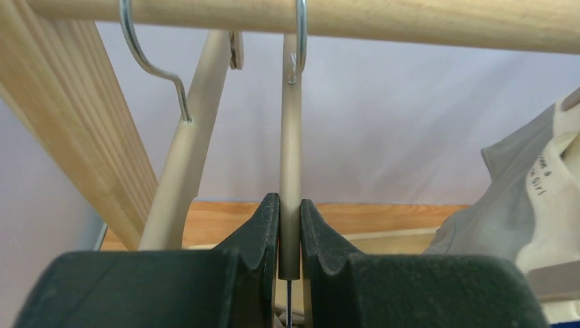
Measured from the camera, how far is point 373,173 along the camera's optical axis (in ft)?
2.122

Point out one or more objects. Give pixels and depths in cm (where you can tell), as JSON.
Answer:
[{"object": "rail", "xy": [410, 16], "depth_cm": 9.6}, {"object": "beige hanger", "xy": [290, 171]}]

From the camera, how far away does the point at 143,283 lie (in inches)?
1.28

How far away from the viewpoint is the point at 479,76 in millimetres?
477

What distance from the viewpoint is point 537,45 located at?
0.112 metres

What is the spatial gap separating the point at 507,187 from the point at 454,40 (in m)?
0.236

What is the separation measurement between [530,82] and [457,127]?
0.130 meters

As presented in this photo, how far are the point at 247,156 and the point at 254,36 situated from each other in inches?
9.54

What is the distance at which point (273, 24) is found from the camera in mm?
96

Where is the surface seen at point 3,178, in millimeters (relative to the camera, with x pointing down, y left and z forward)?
(15, 375, 375)

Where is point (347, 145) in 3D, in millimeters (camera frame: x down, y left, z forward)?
(-41, -101, 576)

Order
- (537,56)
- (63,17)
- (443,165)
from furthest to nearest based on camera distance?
(443,165) > (537,56) > (63,17)

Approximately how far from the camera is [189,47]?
40.6 cm

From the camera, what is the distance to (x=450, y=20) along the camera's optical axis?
99mm

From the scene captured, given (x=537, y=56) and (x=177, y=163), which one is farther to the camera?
(x=537, y=56)

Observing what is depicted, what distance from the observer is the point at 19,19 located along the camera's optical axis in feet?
0.257

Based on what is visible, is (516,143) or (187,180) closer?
(187,180)

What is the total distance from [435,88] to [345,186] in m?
0.284
